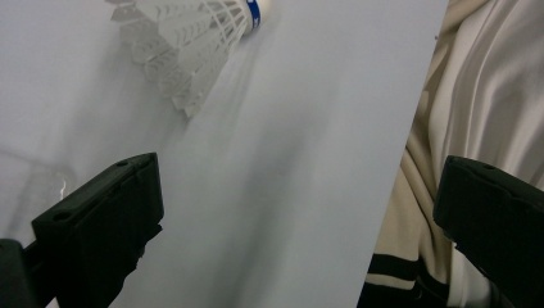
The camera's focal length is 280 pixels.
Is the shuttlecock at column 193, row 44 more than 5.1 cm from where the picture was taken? Yes.
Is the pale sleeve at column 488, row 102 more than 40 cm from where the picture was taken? No.
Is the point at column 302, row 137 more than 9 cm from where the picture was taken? Yes.
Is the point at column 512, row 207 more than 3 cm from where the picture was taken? Yes.
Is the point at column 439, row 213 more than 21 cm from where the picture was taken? No.
